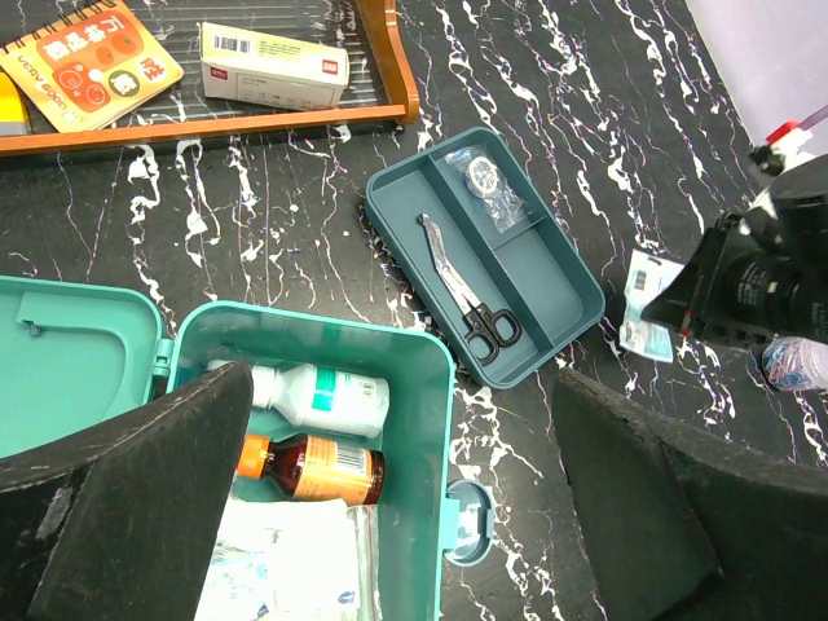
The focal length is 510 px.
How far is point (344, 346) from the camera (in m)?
0.329
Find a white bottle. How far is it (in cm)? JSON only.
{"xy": [320, 397], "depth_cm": 35.2}
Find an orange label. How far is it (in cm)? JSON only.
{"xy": [338, 468], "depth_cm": 34.5}
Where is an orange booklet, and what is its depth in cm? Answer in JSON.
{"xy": [93, 65], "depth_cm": 38.9}
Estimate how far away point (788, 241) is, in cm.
29.6
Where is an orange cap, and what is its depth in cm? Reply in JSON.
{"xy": [254, 452], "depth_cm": 34.0}
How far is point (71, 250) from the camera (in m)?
0.370
